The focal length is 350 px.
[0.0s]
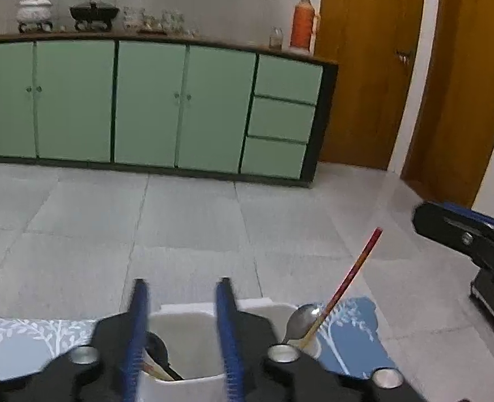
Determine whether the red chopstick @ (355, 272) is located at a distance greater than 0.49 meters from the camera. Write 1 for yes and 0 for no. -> 0
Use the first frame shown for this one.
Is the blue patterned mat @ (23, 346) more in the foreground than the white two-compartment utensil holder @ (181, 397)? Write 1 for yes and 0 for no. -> 0
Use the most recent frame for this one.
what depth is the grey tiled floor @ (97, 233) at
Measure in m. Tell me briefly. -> The depth of the grey tiled floor @ (97, 233) is 1.38 meters.
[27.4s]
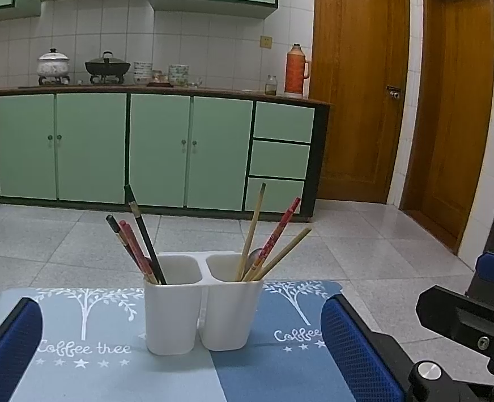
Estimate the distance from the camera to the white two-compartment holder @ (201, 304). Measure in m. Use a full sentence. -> The picture puts the white two-compartment holder @ (201, 304) at a depth of 0.42 meters.
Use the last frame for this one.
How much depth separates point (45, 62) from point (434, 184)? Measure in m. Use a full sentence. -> The depth gap between point (45, 62) and the farther point (434, 184) is 0.77 meters.
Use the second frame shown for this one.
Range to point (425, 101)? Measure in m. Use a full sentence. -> Seen from the camera, point (425, 101) lies at a depth of 2.56 meters.
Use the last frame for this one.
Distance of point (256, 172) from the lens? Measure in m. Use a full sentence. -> The estimated depth of point (256, 172) from the camera is 2.14 meters.
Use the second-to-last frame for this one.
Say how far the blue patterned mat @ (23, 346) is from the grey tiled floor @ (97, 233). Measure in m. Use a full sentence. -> The grey tiled floor @ (97, 233) lies at a distance from the blue patterned mat @ (23, 346) of about 1.13 meters.
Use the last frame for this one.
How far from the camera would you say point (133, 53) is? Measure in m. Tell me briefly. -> In camera coordinates, point (133, 53) has a depth of 2.26 meters.
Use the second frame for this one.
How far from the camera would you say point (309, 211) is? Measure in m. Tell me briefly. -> Point (309, 211) is at a depth of 2.29 meters.
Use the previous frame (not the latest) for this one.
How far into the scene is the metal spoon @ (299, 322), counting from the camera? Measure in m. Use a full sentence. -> The camera is separated from the metal spoon @ (299, 322) by 0.31 meters.
